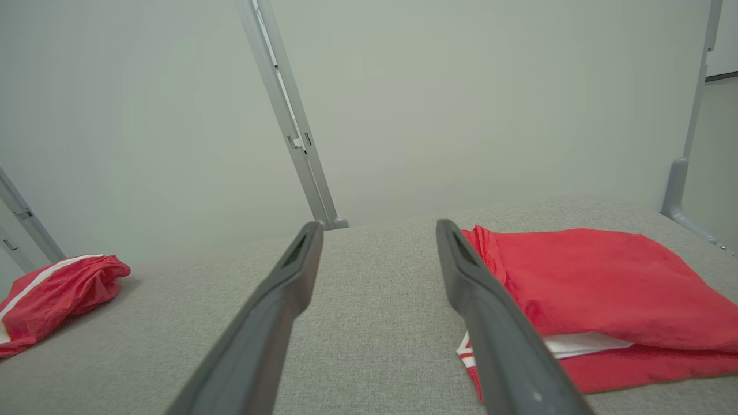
Tell me how far into the scene pixel (486,286) sits, measured from the camera. (Unit: inches) Number only. Answer: 3.2
From where this photo was taken, how far away is pixel (309,75), in inches? Number only. Answer: 27.7
Determine whether pixel (384,290) is positioned at a distance of less than 9 inches from the camera. Answer: no
Find the real distance, not the image one, between pixel (542,42) and pixel (486,286). (Unit: inches) Number only. Answer: 30.0
What distance is pixel (542,42) from the camera at, in inches? Number only. Answer: 24.6
Depth comparison between pixel (549,181) and pixel (474,335): which is farther? Answer: pixel (549,181)
